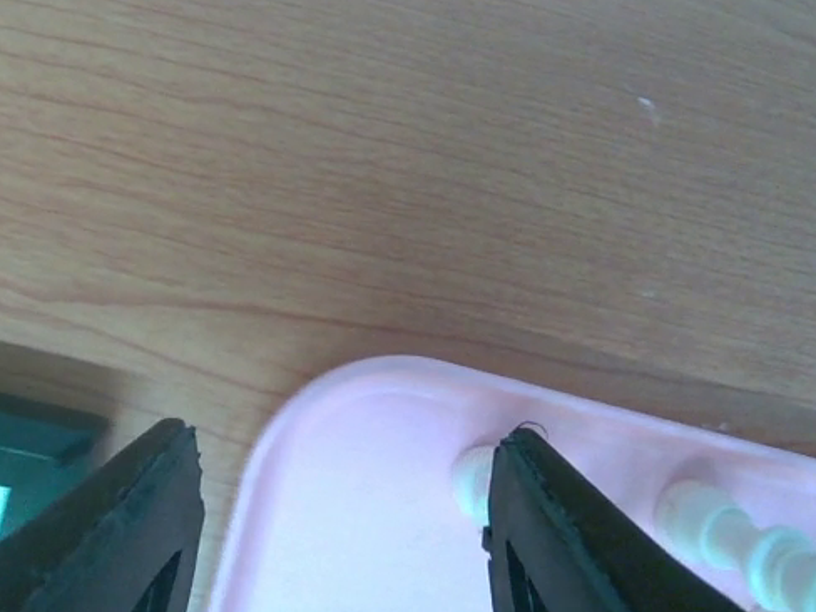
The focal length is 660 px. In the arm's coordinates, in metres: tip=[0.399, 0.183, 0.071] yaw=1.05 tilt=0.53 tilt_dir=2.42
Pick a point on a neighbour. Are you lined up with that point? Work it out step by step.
Neighbour: pixel (748, 545)
Spot straight below the gripper: (327, 397)
Error right in the picture ≈ 0.084 m
Error up in the picture ≈ -0.028 m
Picture right, in the arm's axes = (cos(yaw), sin(yaw)) = (cos(1.05), sin(1.05)) = (0.498, 0.867)
Picture up, in the arm's axes = (-sin(yaw), cos(yaw)) = (-0.867, 0.498)
Move = error right × picture right + error up × picture up = 0.084 × (0.498, 0.867) + (-0.028) × (-0.867, 0.498) = (0.066, 0.059) m
Target = tip + move = (0.399, 0.183) + (0.066, 0.059) = (0.465, 0.242) m
Distance to move = √(0.066² + 0.059²) = 0.089 m
Lined up (within 0.02 m)? 0.089 ≥ 0.02, so no
